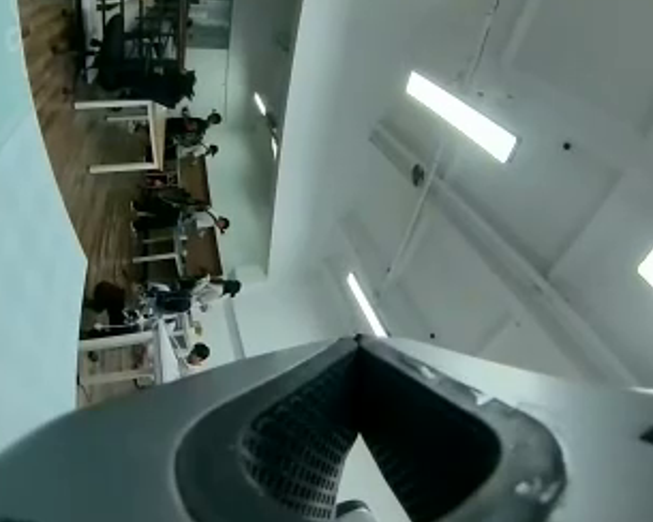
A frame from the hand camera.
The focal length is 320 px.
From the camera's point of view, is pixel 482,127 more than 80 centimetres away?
yes
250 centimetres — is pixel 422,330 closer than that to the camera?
no
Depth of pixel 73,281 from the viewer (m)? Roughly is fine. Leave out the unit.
0.66
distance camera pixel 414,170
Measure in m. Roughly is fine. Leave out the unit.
2.58
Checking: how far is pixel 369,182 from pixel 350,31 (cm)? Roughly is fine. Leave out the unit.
212
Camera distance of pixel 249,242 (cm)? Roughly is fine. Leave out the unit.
498
